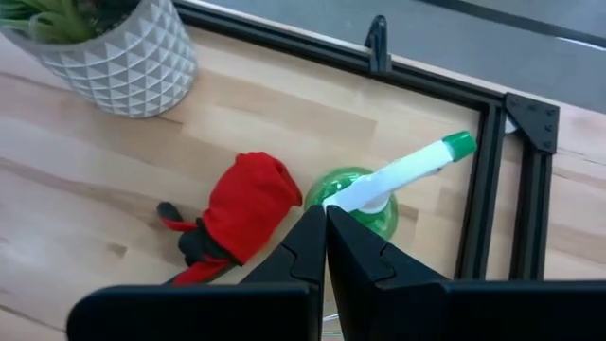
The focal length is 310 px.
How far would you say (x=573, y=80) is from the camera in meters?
1.393

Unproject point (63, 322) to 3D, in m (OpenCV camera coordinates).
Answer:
(-0.225, 0.147, 0.288)

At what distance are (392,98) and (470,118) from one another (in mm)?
95

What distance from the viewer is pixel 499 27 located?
148.0 cm

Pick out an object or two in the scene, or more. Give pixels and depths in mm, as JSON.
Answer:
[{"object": "green spray bottle", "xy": [365, 205], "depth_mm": 200}]

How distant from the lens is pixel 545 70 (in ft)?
4.626

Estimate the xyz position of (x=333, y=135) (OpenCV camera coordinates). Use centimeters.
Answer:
(3.7, -3.6, 35.3)

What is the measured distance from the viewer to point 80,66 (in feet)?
0.821

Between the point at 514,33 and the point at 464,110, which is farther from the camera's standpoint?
the point at 514,33

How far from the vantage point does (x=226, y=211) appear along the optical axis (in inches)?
10.85

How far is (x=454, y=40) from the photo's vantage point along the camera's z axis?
1460 mm

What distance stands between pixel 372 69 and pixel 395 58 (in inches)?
2.04

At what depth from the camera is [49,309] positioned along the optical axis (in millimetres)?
291

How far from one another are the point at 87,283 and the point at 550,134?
0.507 meters

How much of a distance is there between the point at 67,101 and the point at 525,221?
20.66 inches

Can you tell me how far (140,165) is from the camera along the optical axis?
337 mm

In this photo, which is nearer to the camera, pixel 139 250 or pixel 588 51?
pixel 139 250

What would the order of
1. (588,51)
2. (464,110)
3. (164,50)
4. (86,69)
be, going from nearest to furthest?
(86,69) → (164,50) → (464,110) → (588,51)
